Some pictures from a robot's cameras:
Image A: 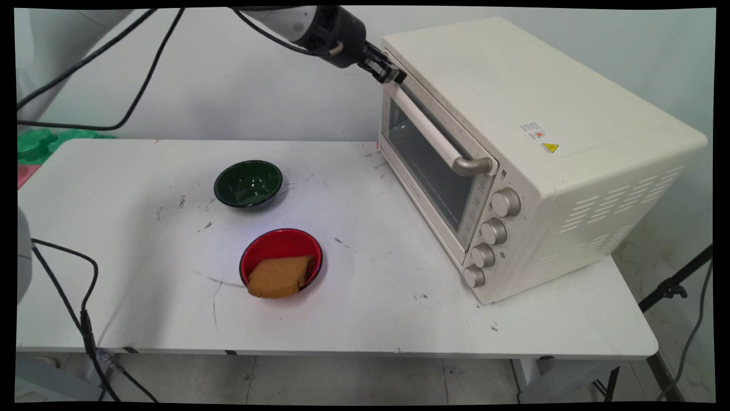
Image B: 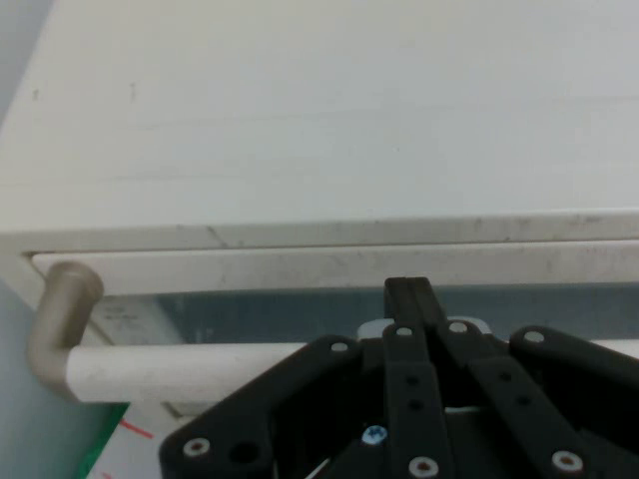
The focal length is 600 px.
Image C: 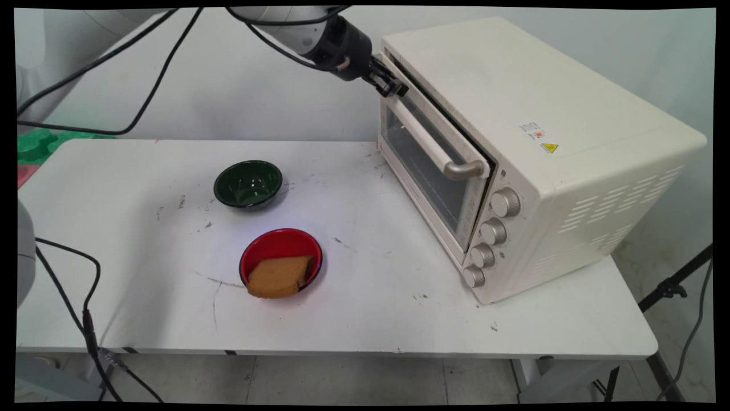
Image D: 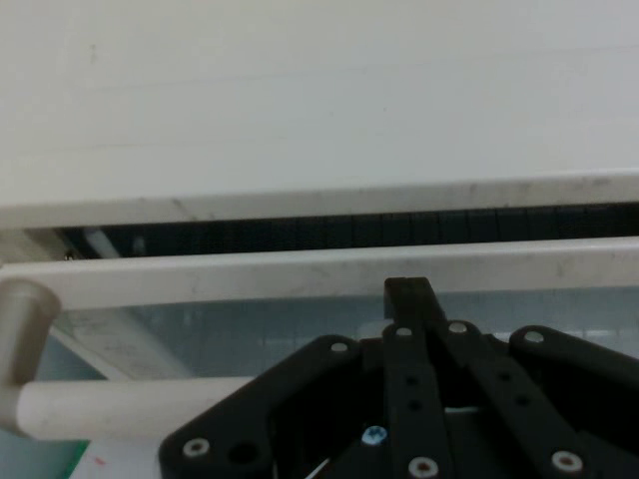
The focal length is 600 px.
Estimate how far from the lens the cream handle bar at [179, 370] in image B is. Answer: Approx. 20.2 cm.
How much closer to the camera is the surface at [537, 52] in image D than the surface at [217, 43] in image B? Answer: 5.8 cm.
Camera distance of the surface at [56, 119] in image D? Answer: Approx. 21.6 cm.
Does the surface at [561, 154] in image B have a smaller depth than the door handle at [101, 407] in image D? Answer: No.
